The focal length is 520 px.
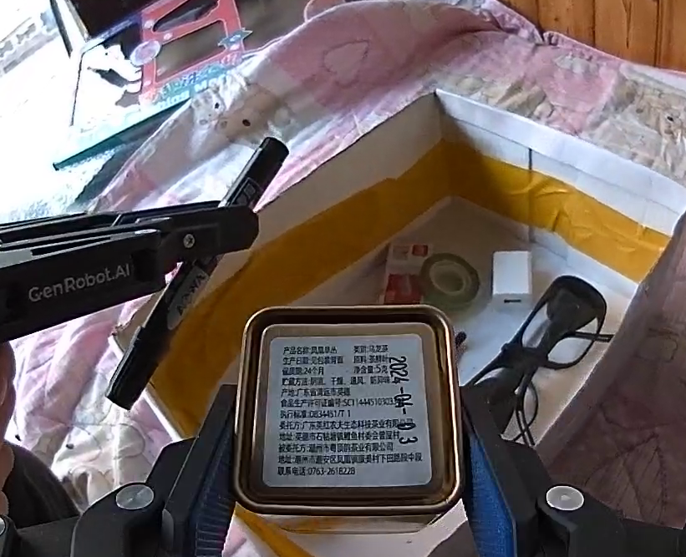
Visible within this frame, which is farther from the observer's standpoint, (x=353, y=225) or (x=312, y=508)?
(x=353, y=225)

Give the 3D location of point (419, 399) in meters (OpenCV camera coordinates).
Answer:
(0.016, 0.025, 0.105)

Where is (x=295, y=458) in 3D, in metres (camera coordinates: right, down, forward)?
(-0.010, 0.037, 0.100)

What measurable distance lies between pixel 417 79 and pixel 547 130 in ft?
1.197

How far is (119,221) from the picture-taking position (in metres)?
0.194

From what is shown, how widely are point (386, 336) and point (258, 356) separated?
2.9 centimetres

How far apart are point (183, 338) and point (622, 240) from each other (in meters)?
0.319

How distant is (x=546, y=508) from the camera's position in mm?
75

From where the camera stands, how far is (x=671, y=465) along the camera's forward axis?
0.888ft

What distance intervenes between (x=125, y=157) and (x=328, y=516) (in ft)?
2.129

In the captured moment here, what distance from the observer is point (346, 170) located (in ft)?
1.214

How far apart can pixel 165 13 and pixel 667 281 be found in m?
0.821

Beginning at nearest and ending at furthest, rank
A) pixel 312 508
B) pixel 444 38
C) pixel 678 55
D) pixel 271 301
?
pixel 312 508 < pixel 271 301 < pixel 678 55 < pixel 444 38

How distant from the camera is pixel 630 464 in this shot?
28.2 cm

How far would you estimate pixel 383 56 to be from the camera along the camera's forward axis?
0.647m

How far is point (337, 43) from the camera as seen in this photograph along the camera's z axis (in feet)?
2.016

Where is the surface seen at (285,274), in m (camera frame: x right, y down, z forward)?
(-0.043, -0.003, 0.381)

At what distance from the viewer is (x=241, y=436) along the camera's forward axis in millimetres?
103

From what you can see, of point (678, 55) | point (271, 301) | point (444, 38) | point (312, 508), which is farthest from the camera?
point (444, 38)

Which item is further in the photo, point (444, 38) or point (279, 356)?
point (444, 38)

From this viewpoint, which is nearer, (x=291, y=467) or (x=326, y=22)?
(x=291, y=467)

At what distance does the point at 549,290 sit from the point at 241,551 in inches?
11.24

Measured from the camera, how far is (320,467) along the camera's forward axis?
99mm
